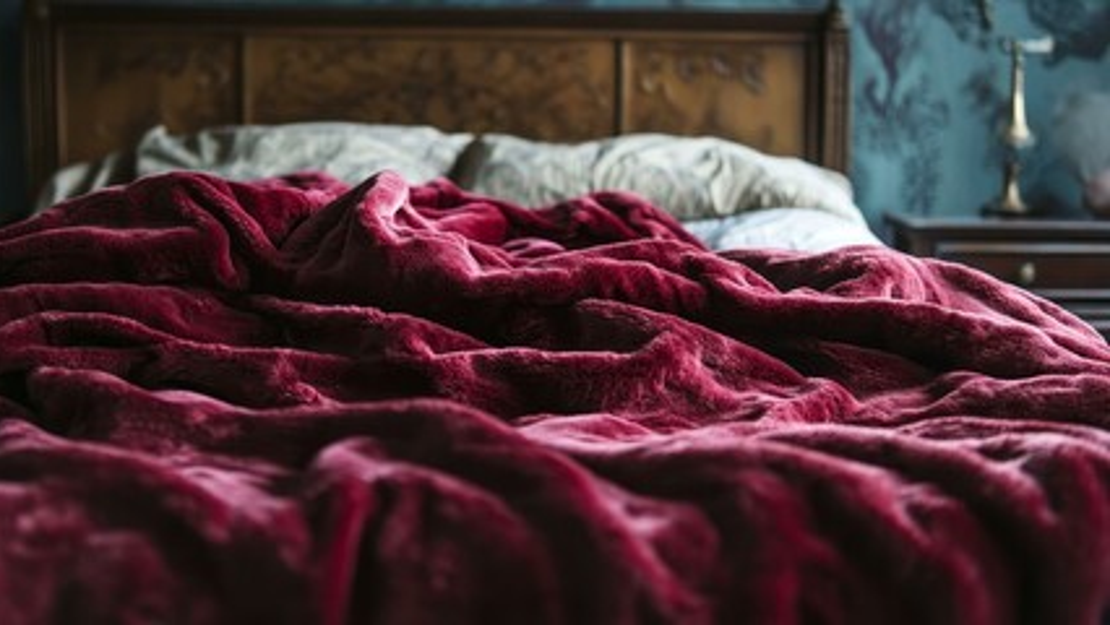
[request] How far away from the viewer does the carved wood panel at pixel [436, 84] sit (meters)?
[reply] About 4.300m.
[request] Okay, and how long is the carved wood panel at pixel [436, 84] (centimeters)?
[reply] About 70.0cm.
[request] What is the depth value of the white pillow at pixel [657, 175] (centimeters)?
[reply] About 389.8cm.
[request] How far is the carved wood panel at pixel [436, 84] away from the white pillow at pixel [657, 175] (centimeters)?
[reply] About 59.7cm.
